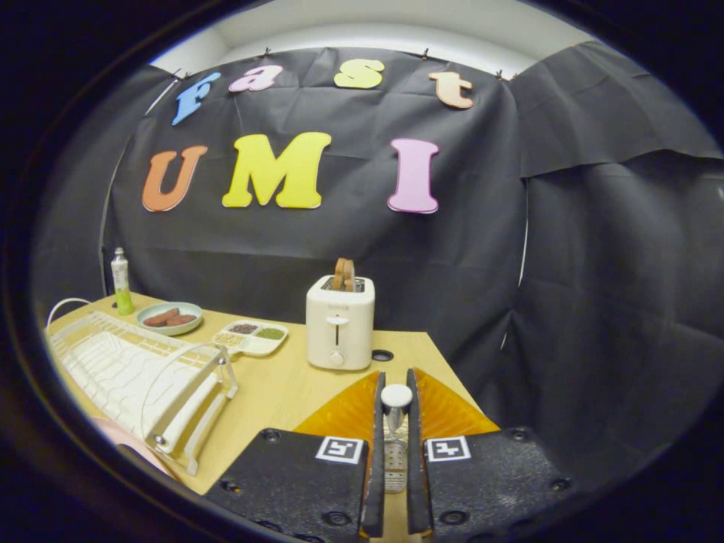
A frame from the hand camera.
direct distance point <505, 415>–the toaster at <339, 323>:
783 mm
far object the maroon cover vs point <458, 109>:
not found
